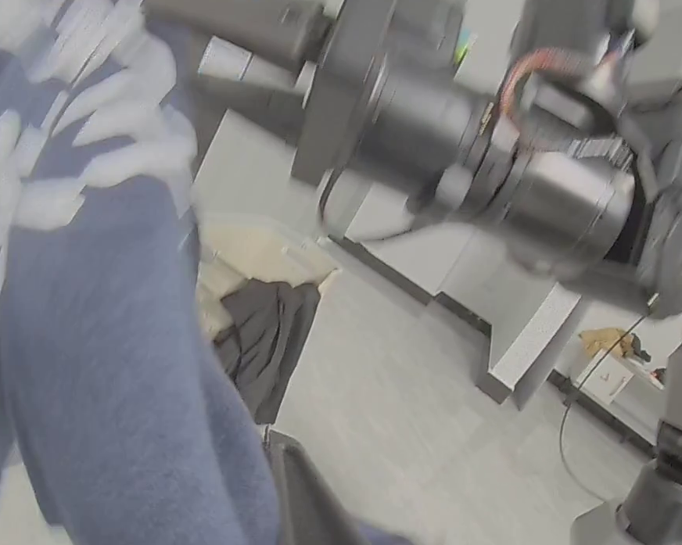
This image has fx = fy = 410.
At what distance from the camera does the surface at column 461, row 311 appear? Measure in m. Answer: 2.79 m.
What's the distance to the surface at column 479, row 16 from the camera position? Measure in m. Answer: 2.25 m.
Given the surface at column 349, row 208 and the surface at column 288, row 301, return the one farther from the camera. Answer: The surface at column 349, row 208.
